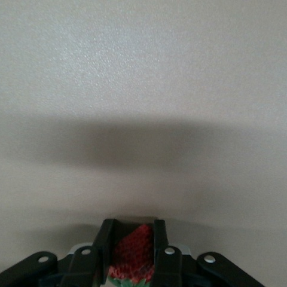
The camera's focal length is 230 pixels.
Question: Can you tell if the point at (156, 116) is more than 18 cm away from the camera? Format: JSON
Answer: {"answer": false}

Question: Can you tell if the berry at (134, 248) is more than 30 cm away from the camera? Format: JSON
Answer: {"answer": false}

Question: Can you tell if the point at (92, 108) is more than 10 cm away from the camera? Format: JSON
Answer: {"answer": true}

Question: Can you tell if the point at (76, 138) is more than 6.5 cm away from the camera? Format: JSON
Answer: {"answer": true}

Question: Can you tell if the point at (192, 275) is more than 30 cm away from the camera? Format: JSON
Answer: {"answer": false}

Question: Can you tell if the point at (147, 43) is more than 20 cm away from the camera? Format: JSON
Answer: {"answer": false}

